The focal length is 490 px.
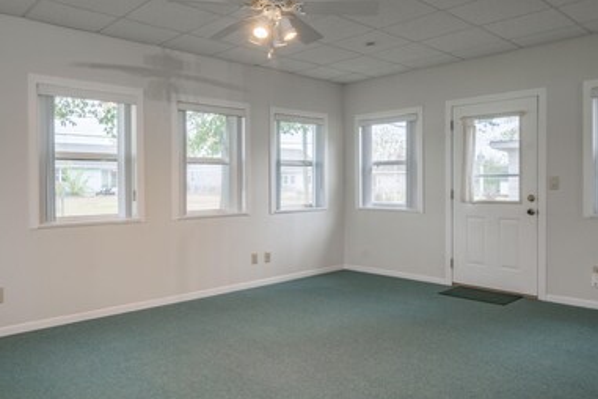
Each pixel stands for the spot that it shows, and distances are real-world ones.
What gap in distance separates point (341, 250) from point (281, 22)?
4128mm

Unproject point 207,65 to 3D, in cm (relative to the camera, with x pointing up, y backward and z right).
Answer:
(144, -521, -98)

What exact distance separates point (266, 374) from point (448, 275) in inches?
129

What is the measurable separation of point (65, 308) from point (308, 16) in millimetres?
3235

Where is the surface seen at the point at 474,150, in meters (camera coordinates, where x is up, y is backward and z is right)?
(0.56, -5.63, 1.96)

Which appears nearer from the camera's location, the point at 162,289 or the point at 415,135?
the point at 162,289

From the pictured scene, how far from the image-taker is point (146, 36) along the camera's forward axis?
4494 mm

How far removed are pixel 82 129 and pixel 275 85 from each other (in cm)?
238

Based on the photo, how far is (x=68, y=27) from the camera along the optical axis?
4158 millimetres

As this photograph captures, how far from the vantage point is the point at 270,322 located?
171 inches

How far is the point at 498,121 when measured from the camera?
5433mm

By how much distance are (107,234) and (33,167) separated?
2.87ft

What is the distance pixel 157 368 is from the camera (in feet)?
10.7

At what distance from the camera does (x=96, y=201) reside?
4485 millimetres

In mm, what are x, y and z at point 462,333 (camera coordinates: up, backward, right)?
(-1072, -4077, 1301)

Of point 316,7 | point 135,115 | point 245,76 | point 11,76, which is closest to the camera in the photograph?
point 316,7

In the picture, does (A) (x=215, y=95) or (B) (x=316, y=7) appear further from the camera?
(A) (x=215, y=95)

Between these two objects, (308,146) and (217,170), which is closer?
(217,170)

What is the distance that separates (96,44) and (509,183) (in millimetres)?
4364

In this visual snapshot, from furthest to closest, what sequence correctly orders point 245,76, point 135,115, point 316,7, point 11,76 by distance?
1. point 245,76
2. point 135,115
3. point 11,76
4. point 316,7

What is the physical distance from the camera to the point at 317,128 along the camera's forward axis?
257 inches

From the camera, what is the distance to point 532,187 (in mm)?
5177

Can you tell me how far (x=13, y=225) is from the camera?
391 centimetres
